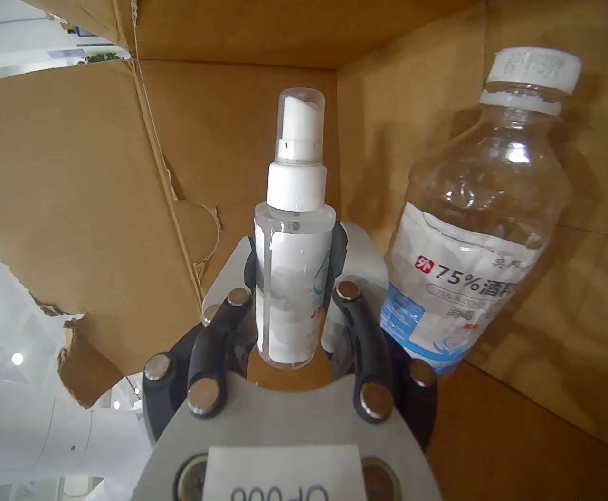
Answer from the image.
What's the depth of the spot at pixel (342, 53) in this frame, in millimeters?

about 155 mm

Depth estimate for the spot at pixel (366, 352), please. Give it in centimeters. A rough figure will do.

about 7 cm

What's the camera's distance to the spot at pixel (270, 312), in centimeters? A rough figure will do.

about 12 cm

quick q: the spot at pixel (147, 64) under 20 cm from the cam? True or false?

true

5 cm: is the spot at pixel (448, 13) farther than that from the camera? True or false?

true

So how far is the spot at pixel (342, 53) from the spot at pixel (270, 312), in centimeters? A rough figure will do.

about 18 cm

